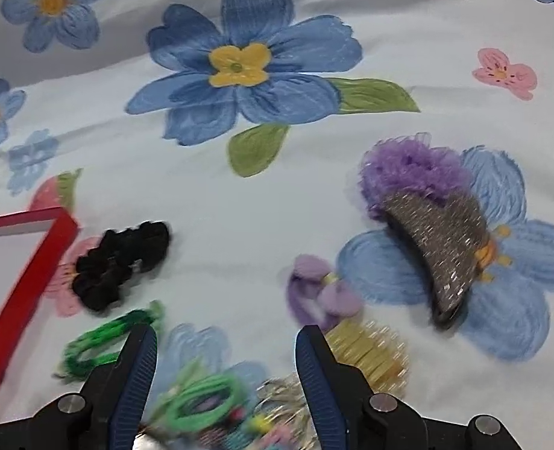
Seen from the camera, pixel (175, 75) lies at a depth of forty-three centimetres.
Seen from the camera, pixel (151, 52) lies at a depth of forty-five centimetres.
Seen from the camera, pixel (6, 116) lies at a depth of forty-six centimetres.
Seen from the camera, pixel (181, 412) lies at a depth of eighteen centimetres.
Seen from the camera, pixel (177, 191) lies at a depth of thirty-one centimetres.
